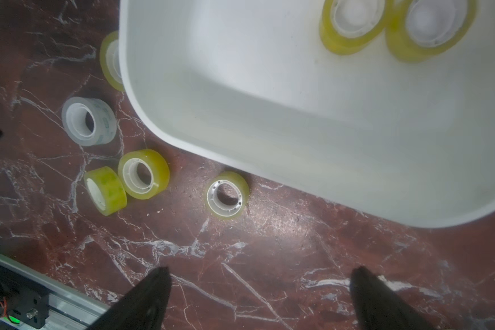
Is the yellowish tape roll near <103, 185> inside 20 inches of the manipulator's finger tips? yes
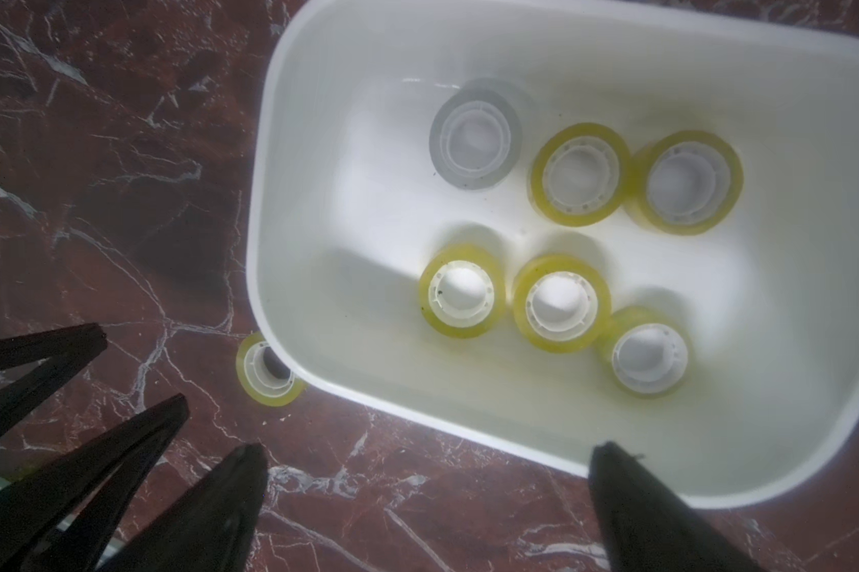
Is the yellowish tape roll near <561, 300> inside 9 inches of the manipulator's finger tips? yes
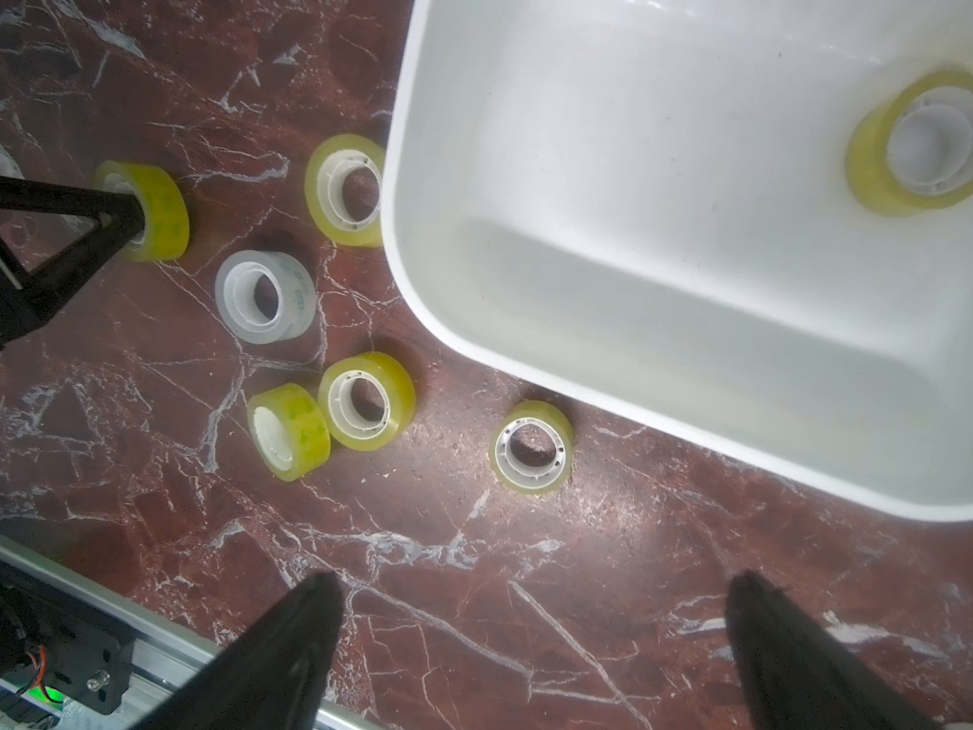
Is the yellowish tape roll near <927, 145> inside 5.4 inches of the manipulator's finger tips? no
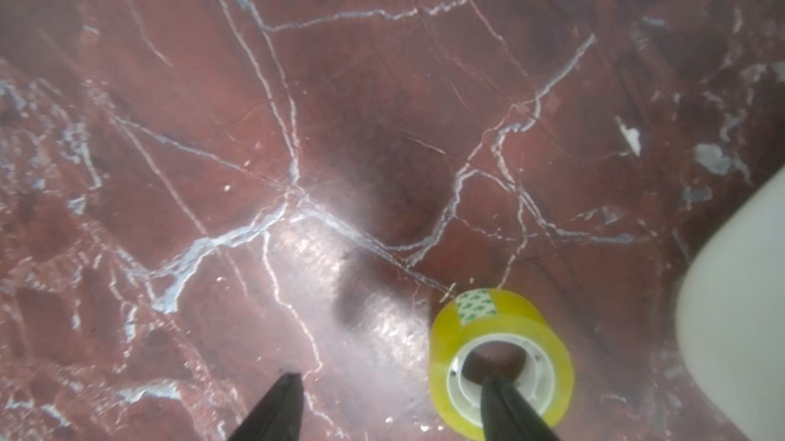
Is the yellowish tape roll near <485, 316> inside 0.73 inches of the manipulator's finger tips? no
